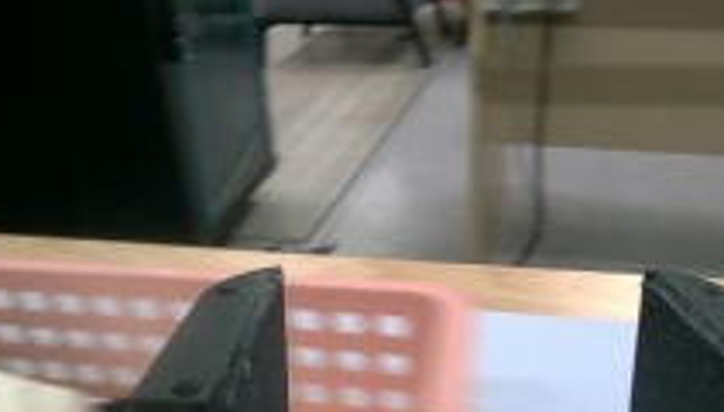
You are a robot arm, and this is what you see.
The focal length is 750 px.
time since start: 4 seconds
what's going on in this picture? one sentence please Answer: a gripper with two dark fingers is held over a table with a pink plastic basket on it, and there's a floor and some furniture in the blurry background.
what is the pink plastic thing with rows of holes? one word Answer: basket
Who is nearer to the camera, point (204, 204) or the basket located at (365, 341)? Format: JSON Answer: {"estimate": "basket located at (365, 341)"}
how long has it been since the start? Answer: 4 seconds
